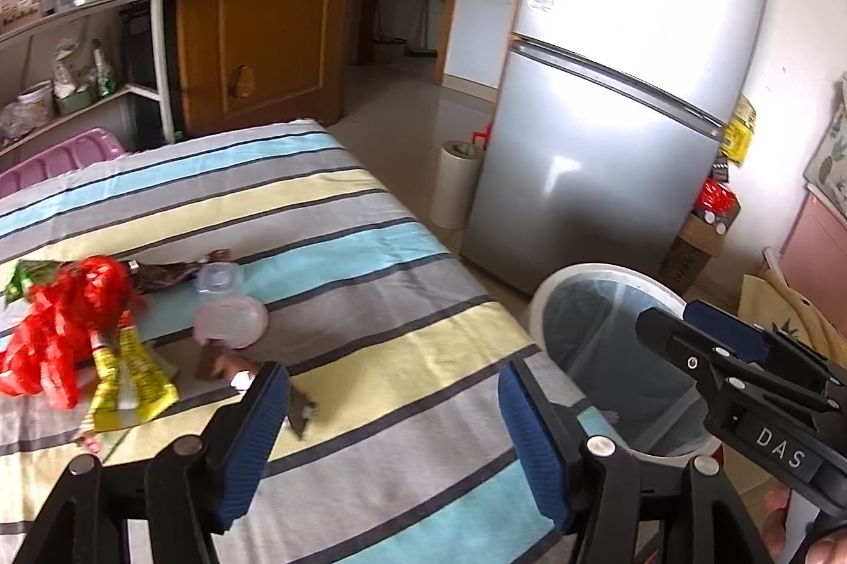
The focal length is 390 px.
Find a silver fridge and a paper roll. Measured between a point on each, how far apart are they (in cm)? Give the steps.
Silver fridge: pixel (640, 51), depth: about 54.0 cm
Paper roll: pixel (455, 184), depth: about 110.3 cm
Gap in the image plane: about 32.5 cm
Depth gap = 110.3 - 54.0 = 56.3 cm
Distance = sqrt(gap in the image plane^2 + depth gap^2) = sqrt(32.5^2 + 56.3^2) = 65.0 cm
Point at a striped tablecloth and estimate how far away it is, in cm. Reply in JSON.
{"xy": [372, 274], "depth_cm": 28.1}
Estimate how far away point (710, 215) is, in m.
0.823
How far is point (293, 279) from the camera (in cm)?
26.8
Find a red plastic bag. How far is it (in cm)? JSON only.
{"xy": [60, 331], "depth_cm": 16.1}
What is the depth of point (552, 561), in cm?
13.8
